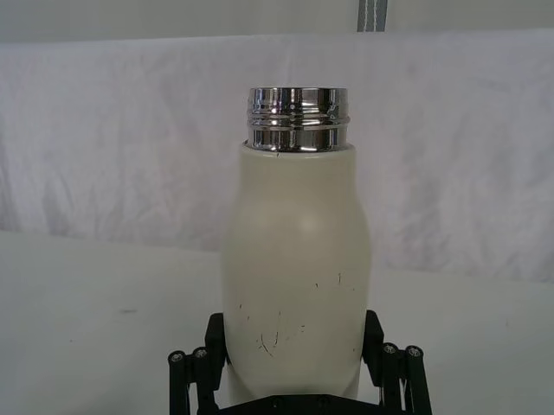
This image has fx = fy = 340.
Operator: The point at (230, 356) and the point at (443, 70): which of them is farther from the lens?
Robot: I think the point at (443, 70).
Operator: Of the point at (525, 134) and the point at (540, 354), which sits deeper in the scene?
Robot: The point at (525, 134), I'd say.
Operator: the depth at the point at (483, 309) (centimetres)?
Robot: It's about 37.0 centimeters away.
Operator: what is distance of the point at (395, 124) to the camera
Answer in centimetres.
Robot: About 46.2 centimeters.
